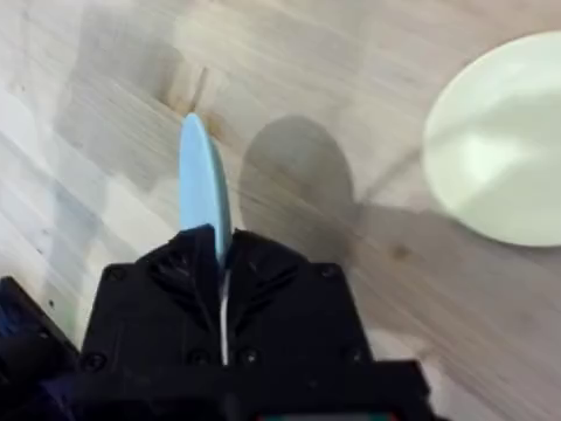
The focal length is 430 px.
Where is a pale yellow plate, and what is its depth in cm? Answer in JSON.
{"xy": [506, 130], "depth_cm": 24.3}
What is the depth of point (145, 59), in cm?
37.7
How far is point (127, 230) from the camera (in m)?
0.413
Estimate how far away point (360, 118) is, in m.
0.288
